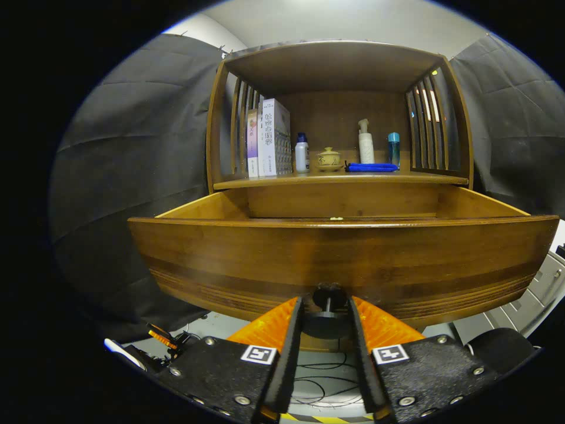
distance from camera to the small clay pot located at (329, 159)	52.3 cm
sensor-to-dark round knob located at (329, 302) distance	13.4 cm
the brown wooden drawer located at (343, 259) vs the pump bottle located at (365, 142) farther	The pump bottle
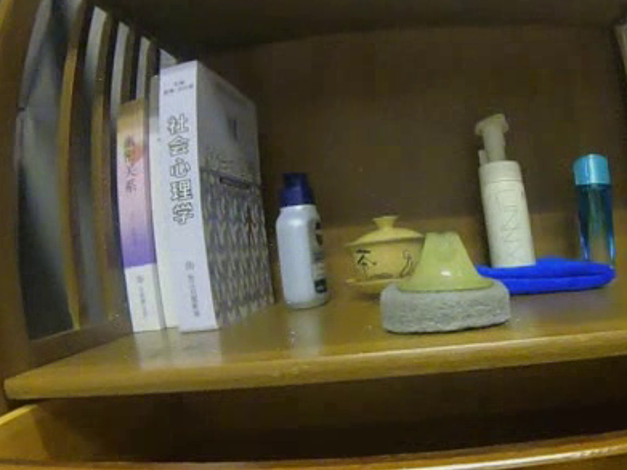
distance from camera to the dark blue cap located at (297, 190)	47.2 cm
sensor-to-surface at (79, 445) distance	29.8 cm
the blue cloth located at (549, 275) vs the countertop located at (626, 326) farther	The blue cloth
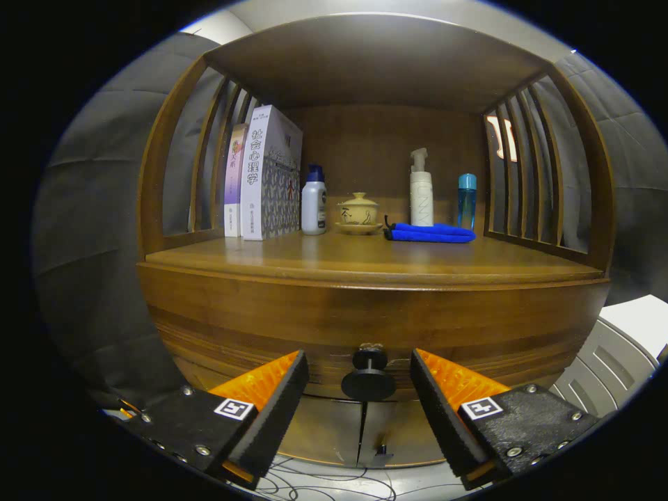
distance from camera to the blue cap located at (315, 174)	36.8 cm
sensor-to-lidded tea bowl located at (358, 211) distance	37.2 cm
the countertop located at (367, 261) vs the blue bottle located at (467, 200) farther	The blue bottle
